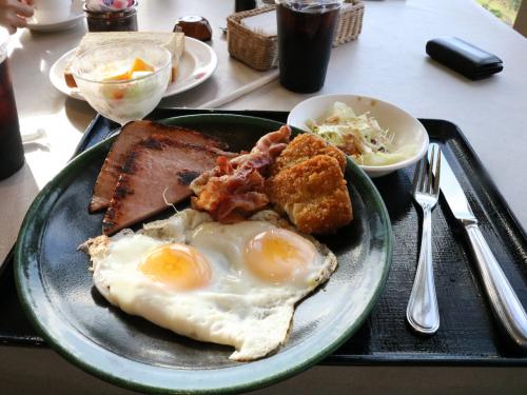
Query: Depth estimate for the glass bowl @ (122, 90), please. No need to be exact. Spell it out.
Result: Sixty-three centimetres
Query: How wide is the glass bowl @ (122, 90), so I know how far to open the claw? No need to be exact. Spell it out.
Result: Nine centimetres
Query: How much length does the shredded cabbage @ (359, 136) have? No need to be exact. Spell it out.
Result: Ten centimetres
